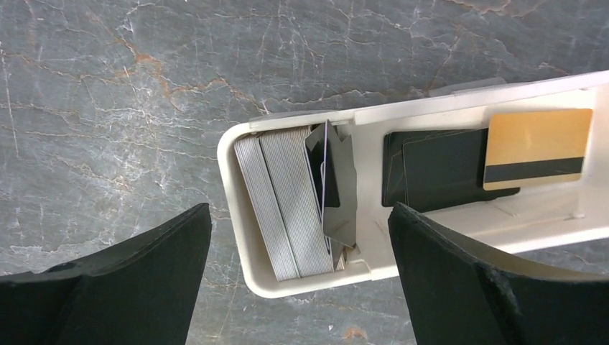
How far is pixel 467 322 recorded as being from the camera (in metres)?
0.08

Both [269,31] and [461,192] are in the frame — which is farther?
[461,192]

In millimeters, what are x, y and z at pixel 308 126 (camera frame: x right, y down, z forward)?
(3, -24, 161)

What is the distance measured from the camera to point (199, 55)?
7.81 inches

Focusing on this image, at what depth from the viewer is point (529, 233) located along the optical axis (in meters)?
0.19

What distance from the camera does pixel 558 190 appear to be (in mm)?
234

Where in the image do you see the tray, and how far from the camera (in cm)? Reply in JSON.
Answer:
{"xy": [240, 201], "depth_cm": 16.1}

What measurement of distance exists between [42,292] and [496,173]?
25.0 centimetres

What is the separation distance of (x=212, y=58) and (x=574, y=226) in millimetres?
248

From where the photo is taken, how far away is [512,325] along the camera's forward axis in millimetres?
62

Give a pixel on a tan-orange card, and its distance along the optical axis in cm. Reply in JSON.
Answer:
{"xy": [536, 147], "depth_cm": 22.2}

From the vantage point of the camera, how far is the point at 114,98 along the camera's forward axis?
0.20 m

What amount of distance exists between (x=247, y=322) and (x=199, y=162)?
13.4 centimetres

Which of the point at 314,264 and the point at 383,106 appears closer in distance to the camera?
the point at 383,106

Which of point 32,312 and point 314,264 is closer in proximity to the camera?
point 32,312

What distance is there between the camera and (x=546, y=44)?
21.7 centimetres

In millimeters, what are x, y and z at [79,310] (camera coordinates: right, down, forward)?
(-44, 27, 61)

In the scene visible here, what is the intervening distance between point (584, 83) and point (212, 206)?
230 mm

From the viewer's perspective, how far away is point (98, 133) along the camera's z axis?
0.20m
